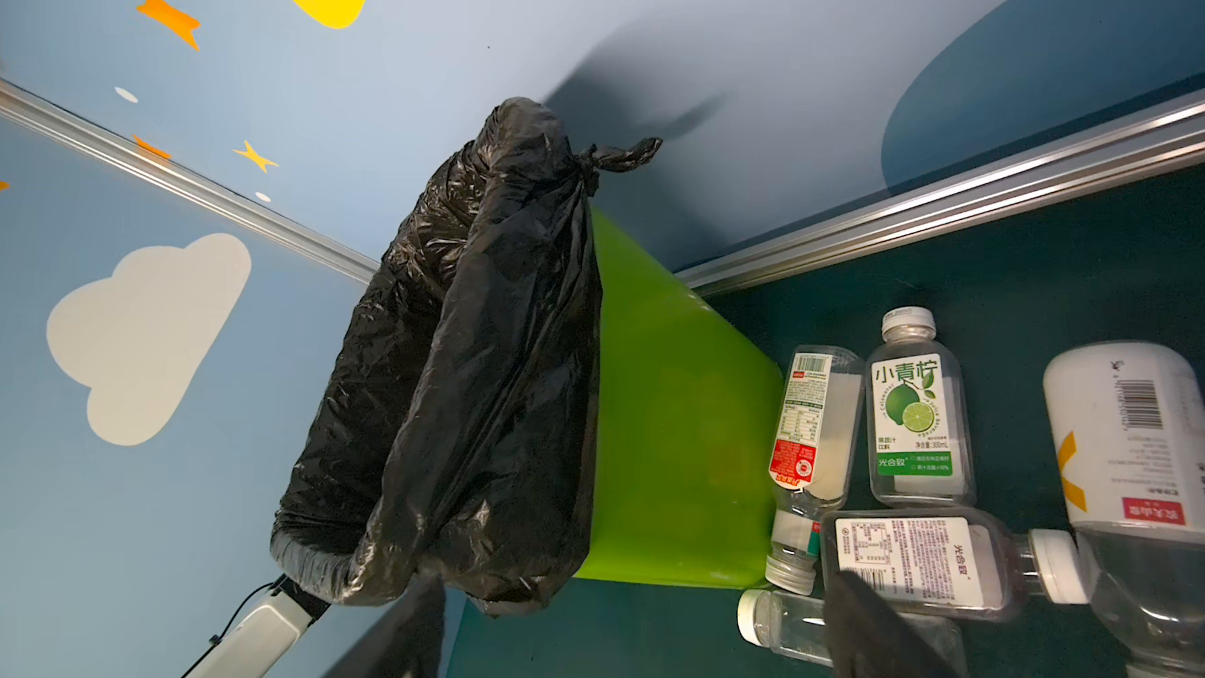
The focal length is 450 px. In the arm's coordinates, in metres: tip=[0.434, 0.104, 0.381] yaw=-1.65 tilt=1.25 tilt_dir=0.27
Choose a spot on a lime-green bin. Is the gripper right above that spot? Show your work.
Lime-green bin: pixel (683, 511)
Where the gripper would land: (1015, 664)
Gap right in the image ≈ -0.139 m
Gap up in the image ≈ 0.091 m
Image right, in the arm's axes = (cos(yaw), sin(yaw)) = (cos(-1.65), sin(-1.65)) = (-0.079, -0.997)
Image up, in the arm's axes = (-sin(yaw), cos(yaw)) = (0.997, -0.079)
Move = gap right × image right + gap up × image up = -0.139 × (-0.079, -0.997) + 0.091 × (0.997, -0.079) = (0.102, 0.131) m
Target = tip + move = (0.434, 0.104) + (0.102, 0.131) = (0.536, 0.235) m
Length of the move = √(0.102² + 0.131²) = 0.166 m
Lined up (within 0.02 m)? 0.166 ≥ 0.02, so no
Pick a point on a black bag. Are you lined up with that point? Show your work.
Black bag: pixel (441, 475)
Where the gripper would land: (1015, 664)
Gap right in the image ≈ -0.122 m
Gap up in the image ≈ 0.061 m
Image right, in the arm's axes = (cos(yaw), sin(yaw)) = (cos(-1.65), sin(-1.65)) = (-0.079, -0.997)
Image up, in the arm's axes = (-sin(yaw), cos(yaw)) = (0.997, -0.079)
Move = gap right × image right + gap up × image up = -0.122 × (-0.079, -0.997) + 0.061 × (0.997, -0.079) = (0.070, 0.117) m
Target = tip + move = (0.434, 0.104) + (0.070, 0.117) = (0.504, 0.221) m
Length of the move = √(0.070² + 0.117²) = 0.136 m
Lined up (within 0.02 m)? 0.136 ≥ 0.02, so no
